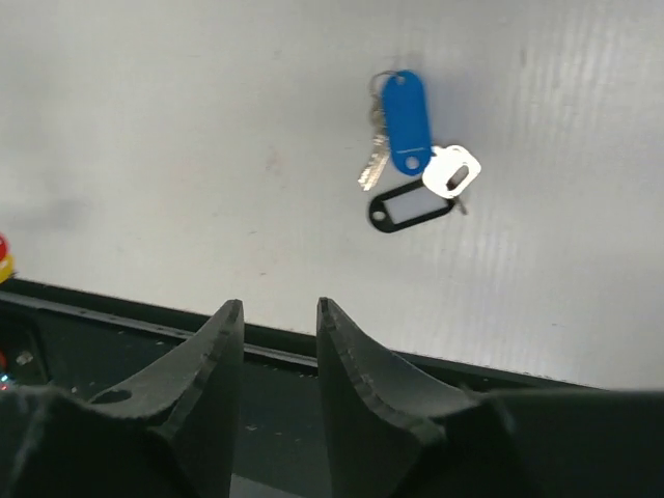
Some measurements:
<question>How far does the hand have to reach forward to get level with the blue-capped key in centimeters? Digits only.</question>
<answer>10.7</answer>
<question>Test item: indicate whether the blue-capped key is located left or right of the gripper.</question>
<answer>right</answer>
